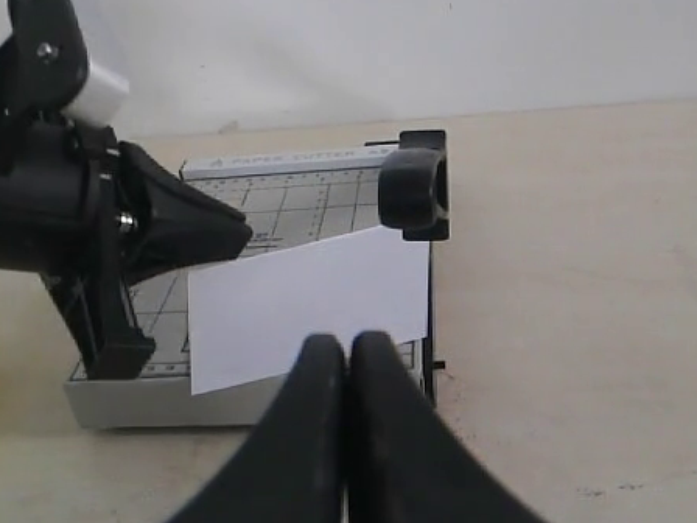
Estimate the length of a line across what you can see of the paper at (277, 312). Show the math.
Real span ≈ 13.0 cm
Endpoints: (189, 333), (427, 278)
Apparent span = sqrt((427 - 189)^2 + (333 - 278)^2) = 244 px
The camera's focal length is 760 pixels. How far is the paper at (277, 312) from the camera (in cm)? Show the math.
Depth = focal length * real span / apparent span = 760 * 13.0 / 244 = 40.5 cm
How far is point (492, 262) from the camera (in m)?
0.49
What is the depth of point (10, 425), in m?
0.42
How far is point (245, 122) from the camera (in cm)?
72.1
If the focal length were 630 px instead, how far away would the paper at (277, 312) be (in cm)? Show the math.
Depth = focal length * real span / apparent span = 630 * 13.0 / 244 = 33.6 cm
